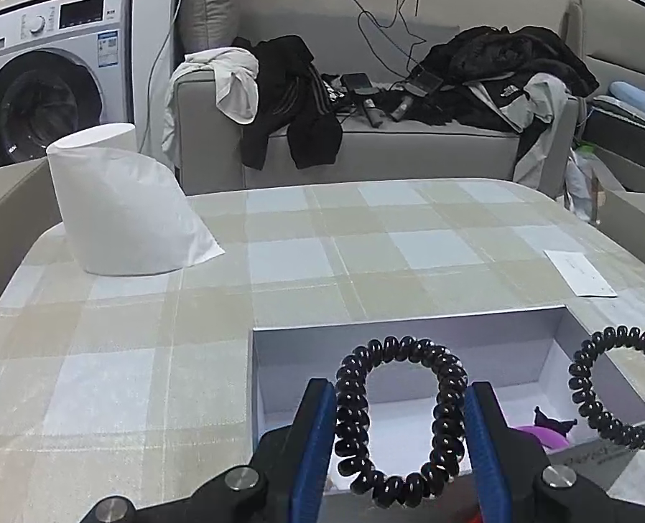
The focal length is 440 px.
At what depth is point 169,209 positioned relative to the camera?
393mm

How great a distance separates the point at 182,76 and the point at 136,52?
262 mm

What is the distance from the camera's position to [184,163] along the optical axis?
46.57 inches

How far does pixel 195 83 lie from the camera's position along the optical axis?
1074mm

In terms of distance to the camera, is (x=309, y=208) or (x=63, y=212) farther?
(x=309, y=208)

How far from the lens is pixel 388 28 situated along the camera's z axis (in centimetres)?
163.2

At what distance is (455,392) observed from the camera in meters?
0.115

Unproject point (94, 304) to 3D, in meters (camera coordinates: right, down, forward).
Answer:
(-0.195, 0.033, 0.339)

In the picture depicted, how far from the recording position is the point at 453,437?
10.7 cm

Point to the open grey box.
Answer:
(419,331)

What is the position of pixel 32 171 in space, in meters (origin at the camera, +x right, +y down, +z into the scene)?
(-0.422, -0.132, 0.529)

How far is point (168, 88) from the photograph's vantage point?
3.674 ft

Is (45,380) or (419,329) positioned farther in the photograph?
(45,380)

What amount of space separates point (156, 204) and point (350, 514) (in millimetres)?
320

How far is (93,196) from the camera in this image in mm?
347

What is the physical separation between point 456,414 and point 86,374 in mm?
257

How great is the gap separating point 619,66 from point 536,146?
4.038ft

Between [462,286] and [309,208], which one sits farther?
[309,208]
